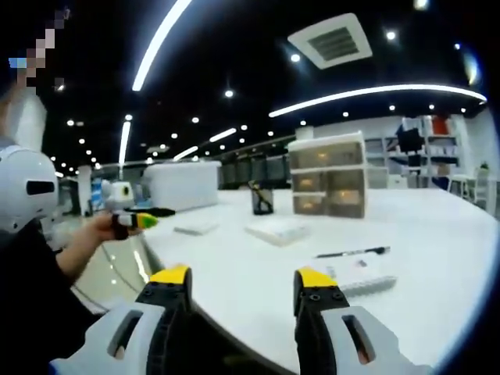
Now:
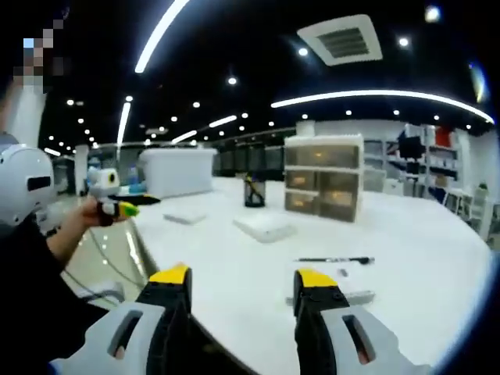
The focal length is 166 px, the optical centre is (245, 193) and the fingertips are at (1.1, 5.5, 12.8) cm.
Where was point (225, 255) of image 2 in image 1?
[239, 260]
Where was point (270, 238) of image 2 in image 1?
[284, 241]
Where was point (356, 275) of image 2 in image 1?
[374, 264]
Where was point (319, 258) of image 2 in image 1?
[336, 253]
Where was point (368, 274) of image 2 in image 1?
[385, 263]
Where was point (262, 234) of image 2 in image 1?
[275, 238]
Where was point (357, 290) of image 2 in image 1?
[376, 277]
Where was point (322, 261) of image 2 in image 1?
[339, 256]
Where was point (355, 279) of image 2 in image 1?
[373, 268]
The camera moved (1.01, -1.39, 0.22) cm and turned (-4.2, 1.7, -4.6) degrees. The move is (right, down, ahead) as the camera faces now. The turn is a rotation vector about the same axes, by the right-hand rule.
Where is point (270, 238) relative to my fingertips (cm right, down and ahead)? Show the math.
In image 1: (284, 241)
Lens distortion: small
With the camera's turn undone = (284, 241) rotated by (4.2, -1.7, 4.6) degrees = (275, 231)
Parallax in y = 231 - 238 = -7 px, too small to triangulate
Depth by eye ~ 31.3 cm
Right of the camera ~ 5.0 cm
Down from the camera ~ 8.9 cm
From the fingertips = (right, down, depth) - fingertips = (5.0, 8.9, 31.3) - (1.1, 5.5, 12.8) = (3.9, 3.4, 18.5) cm
If I closed now, would that point be between the fingertips? no
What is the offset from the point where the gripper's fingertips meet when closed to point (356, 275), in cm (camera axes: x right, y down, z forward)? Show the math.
In image 1: (374, 264)
Lens distortion: too large to triangulate
Depth by eye ~ 16.9 cm
Right of the camera ~ 15.3 cm
Down from the camera ~ 11.3 cm
From the fingertips = (right, down, depth) - fingertips = (15.3, 11.3, 16.9) - (1.1, 5.5, 12.8) = (14.2, 5.8, 4.1) cm
If I closed now, would that point be between the fingertips? no
